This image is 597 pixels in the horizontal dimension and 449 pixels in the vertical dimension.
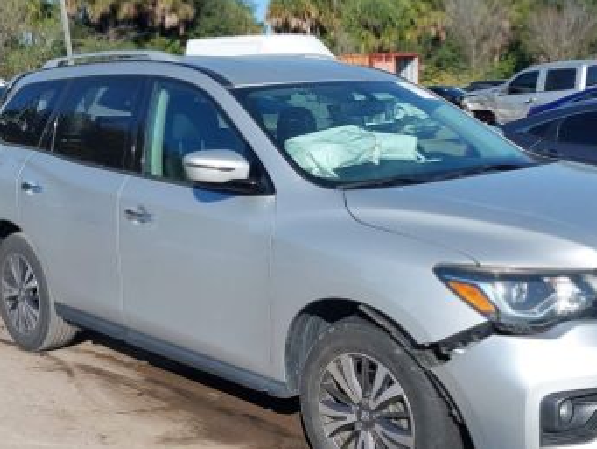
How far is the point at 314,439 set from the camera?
168 inches

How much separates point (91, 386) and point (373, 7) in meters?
47.4

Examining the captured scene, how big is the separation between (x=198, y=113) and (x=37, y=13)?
38.0 meters

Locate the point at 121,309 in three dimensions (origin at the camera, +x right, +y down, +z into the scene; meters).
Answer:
(-0.96, 0.46, 5.34)

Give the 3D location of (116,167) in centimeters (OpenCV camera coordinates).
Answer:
(-100, -31, 539)

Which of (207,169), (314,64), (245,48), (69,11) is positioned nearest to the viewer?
(207,169)

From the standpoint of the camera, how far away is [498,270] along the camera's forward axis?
3.55m

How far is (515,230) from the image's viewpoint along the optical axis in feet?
12.2

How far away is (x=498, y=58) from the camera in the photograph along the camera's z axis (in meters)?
58.7

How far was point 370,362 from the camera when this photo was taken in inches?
155

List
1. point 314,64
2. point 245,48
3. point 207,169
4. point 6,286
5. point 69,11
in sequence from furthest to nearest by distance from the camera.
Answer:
point 69,11
point 245,48
point 6,286
point 314,64
point 207,169

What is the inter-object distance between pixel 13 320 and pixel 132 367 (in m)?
0.97

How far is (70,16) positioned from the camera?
42.3 metres

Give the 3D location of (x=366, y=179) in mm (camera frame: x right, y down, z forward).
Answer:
(308, -201, 4426)

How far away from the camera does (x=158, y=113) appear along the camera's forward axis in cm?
524

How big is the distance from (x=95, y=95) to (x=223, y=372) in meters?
1.97

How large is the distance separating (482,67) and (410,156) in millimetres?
53143

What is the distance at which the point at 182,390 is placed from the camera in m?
5.73

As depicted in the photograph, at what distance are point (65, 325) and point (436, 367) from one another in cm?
329

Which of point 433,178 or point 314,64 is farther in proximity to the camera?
point 314,64

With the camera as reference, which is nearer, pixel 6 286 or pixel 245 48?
pixel 6 286

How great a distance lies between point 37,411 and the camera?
5.44m

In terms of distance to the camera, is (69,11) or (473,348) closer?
(473,348)
